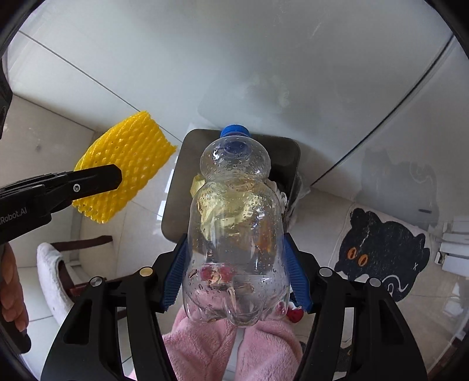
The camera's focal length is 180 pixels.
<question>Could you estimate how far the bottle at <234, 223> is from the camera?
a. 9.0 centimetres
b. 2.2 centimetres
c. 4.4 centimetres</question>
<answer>a</answer>
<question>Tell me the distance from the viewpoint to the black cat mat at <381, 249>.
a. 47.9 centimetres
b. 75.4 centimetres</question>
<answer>a</answer>
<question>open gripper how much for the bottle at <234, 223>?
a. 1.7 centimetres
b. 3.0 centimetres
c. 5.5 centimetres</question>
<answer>c</answer>
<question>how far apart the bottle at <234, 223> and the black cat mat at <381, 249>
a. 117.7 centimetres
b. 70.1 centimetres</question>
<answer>b</answer>
